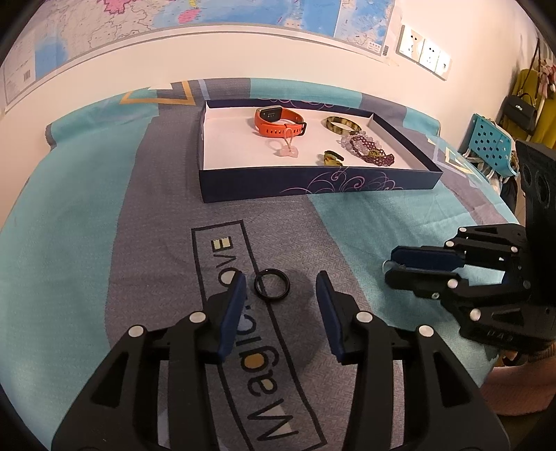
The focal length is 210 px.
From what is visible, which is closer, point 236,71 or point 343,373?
point 343,373

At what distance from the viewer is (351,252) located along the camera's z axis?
0.509 ft

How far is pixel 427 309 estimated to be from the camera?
126mm

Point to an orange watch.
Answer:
(278, 121)

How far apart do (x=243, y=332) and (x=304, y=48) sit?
447mm

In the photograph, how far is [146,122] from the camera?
0.860ft

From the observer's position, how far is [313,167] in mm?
165

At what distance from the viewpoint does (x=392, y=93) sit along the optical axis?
0.420 metres

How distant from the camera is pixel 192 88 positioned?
29.1 centimetres

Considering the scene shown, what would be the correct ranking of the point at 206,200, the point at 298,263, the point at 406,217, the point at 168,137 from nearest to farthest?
the point at 298,263
the point at 206,200
the point at 406,217
the point at 168,137

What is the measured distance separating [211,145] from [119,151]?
0.130 m

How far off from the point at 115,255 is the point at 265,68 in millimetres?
383

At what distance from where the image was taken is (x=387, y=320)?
0.120m

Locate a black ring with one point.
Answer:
[272,283]

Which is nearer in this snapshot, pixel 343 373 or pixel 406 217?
pixel 343 373

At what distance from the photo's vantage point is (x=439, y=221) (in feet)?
0.652

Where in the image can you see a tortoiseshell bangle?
[342,126]

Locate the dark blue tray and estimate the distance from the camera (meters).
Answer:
(313, 186), 0.183 meters

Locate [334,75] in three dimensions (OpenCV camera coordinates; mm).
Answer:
(116, -313, 362)

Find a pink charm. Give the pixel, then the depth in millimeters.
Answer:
(290,150), 233 millimeters

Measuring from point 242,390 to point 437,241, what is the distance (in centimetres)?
21.6

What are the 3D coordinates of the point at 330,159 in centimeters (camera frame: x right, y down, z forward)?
(5.4, -6.9, 21.8)
